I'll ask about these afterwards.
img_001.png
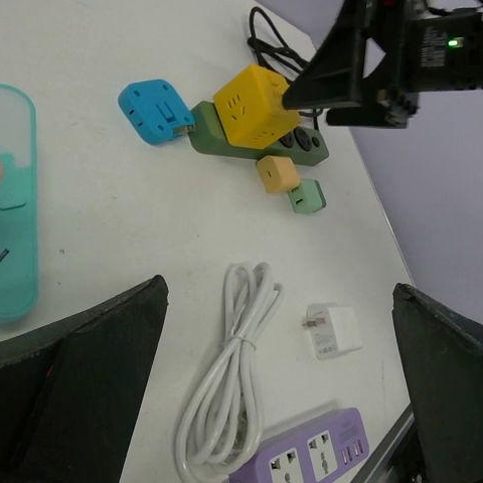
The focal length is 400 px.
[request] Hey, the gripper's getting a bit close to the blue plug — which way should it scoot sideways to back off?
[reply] right
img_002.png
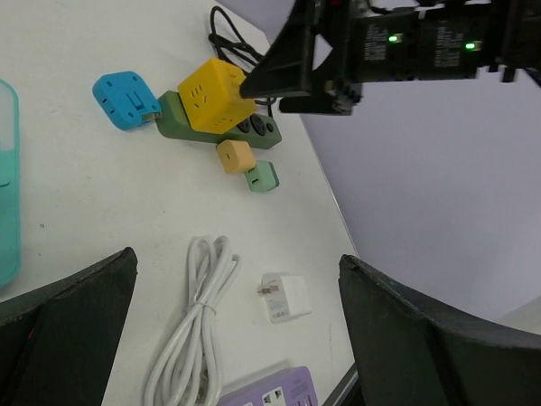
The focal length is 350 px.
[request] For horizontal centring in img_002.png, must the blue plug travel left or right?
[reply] right
